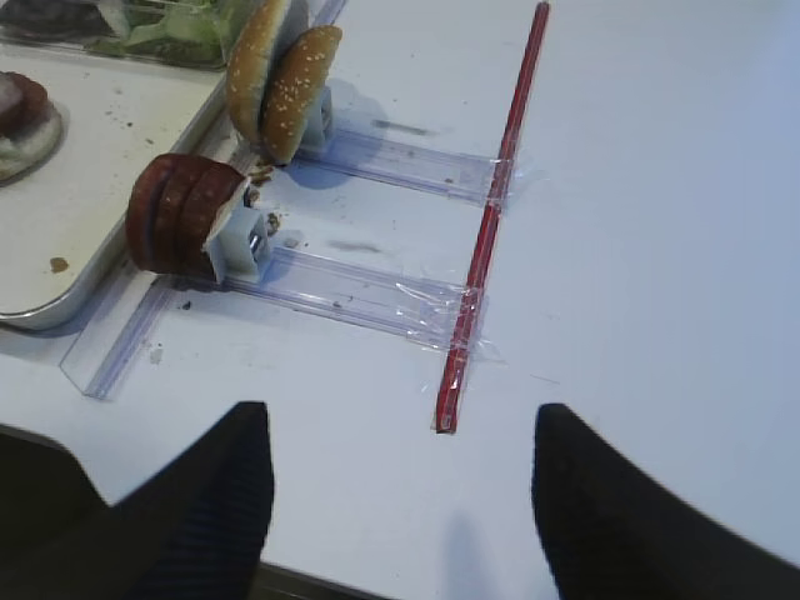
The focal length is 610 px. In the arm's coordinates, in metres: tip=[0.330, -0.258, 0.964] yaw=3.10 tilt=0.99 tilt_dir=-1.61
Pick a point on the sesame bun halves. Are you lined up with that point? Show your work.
Sesame bun halves: pixel (280, 79)
Where the gripper would land if it went straight down: (394, 591)
Offset right in the picture ~ -0.066 m
Offset up in the picture ~ 0.237 m
Picture right, in the arm's axes = (cos(yaw), sin(yaw)) = (cos(3.10), sin(3.10)) = (-0.999, 0.042)
Picture up, in the arm's axes = (-sin(yaw), cos(yaw)) = (-0.042, -0.999)
Move = offset right * picture right + offset up * picture up = -0.066 * (-0.999, 0.042) + 0.237 * (-0.042, -0.999) = (0.056, -0.240) m
Goal = tip + move = (0.330, -0.258) + (0.056, -0.240) = (0.386, -0.498) m
Distance to move = sqrt(0.056**2 + (-0.240)**2) = 0.246 m
Lined up (within 0.02 m)? 0.246 >= 0.02, so no
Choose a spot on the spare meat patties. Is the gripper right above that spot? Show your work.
Spare meat patties: pixel (183, 215)
Where the gripper would land if it went straight down: (394, 591)
Offset right in the picture ~ -0.106 m
Offset up in the picture ~ 0.155 m
Picture right, in the arm's axes = (cos(yaw), sin(yaw)) = (cos(3.10), sin(3.10)) = (-0.999, 0.042)
Picture up, in the arm's axes = (-sin(yaw), cos(yaw)) = (-0.042, -0.999)
Move = offset right * picture right + offset up * picture up = -0.106 * (-0.999, 0.042) + 0.155 * (-0.042, -0.999) = (0.099, -0.159) m
Goal = tip + move = (0.330, -0.258) + (0.099, -0.159) = (0.429, -0.417) m
Distance to move = sqrt(0.099**2 + (-0.159)**2) = 0.187 m
Lined up (within 0.02 m)? 0.187 >= 0.02, so no
